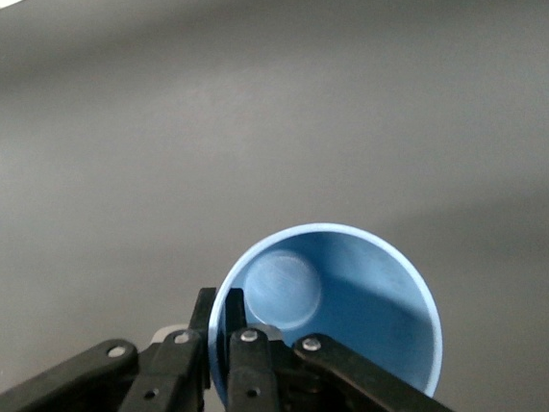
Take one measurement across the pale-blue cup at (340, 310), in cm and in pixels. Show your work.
Real size ≈ 8.7 cm
Edges: (211, 316), (436, 307)
Size in the image = √((436 − 211)² + (316 − 307)²) = 225 px
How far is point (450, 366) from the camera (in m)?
0.495
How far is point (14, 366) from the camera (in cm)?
74.3
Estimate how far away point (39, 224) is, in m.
0.672
